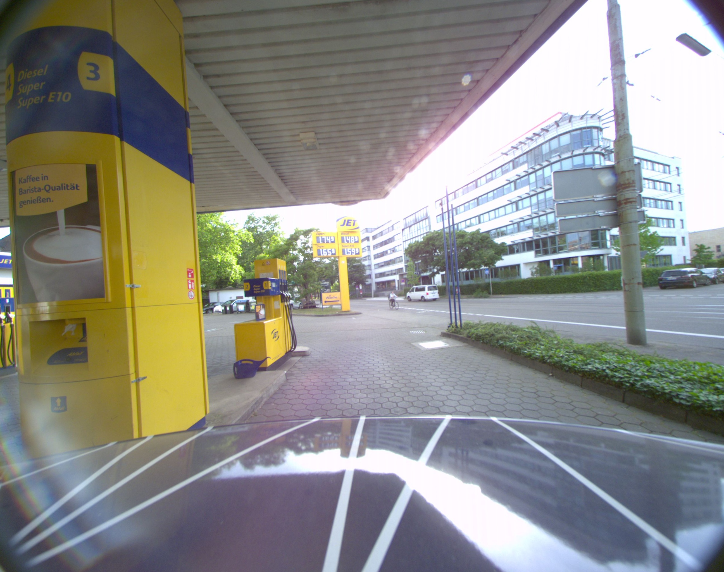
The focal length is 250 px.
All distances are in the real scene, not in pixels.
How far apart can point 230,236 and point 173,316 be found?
38037 mm

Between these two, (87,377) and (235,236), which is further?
(235,236)

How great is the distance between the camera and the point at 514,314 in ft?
45.9

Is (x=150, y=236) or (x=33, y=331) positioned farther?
(x=150, y=236)

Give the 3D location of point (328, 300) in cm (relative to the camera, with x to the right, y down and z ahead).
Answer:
(-320, 108, 2333)

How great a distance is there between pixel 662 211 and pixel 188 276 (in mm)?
66677

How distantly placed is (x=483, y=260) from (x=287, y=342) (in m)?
28.4

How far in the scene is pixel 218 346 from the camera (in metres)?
9.49

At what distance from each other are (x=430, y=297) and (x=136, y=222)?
96.5 feet

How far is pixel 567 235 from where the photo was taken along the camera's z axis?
20.7ft

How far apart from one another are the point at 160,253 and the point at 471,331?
7519 millimetres

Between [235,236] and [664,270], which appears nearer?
[664,270]

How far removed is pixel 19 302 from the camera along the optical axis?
1743mm

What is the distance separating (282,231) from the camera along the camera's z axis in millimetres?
60718

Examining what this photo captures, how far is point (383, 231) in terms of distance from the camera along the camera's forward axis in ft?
252

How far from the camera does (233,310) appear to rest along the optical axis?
2939 cm

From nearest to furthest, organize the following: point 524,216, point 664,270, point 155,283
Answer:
1. point 155,283
2. point 664,270
3. point 524,216

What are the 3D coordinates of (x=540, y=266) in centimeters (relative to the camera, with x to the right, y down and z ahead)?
(2238, -284, 3212)

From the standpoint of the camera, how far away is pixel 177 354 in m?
2.46

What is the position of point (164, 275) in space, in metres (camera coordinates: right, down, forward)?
(-1.85, -0.12, 2.36)

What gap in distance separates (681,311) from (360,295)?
65696 mm

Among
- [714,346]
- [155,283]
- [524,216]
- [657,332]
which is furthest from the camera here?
[524,216]

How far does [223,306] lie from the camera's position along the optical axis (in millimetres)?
27224
